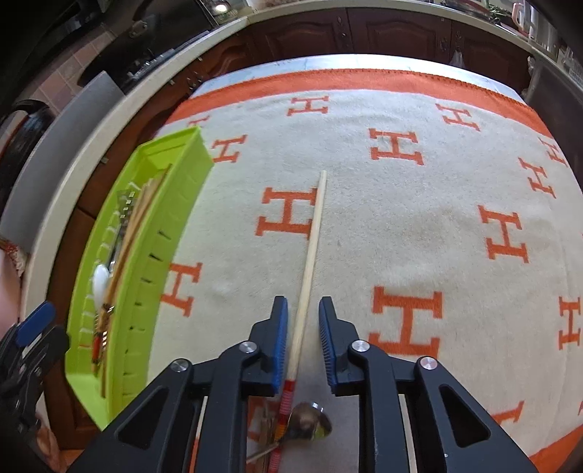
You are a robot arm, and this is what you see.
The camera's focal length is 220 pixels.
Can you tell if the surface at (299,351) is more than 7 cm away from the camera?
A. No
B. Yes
B
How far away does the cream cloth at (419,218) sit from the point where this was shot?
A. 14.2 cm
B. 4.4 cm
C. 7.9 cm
A
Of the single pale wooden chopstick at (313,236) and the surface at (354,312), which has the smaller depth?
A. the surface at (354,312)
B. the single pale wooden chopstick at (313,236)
A
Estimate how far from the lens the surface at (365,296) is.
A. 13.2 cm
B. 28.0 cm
A
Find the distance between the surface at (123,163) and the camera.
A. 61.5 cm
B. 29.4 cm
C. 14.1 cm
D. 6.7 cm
B
